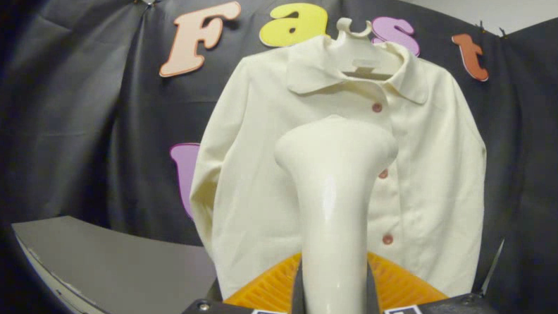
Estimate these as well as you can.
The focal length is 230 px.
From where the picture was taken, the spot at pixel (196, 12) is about 0.654 m away.
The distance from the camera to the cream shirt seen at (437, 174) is 0.263 m.
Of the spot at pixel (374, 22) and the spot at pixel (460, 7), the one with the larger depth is the spot at pixel (460, 7).
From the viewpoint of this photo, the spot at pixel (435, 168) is 0.265 m away.
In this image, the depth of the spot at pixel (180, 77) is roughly 0.643 m.
